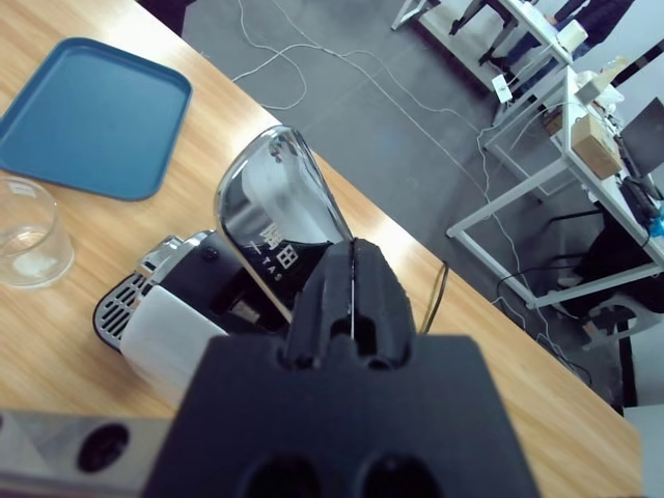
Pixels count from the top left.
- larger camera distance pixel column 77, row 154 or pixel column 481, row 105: Pixel column 481, row 105
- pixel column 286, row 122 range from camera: 5ft
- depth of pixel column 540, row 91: 9ft
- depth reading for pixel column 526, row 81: 9ft
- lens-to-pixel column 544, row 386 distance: 2ft
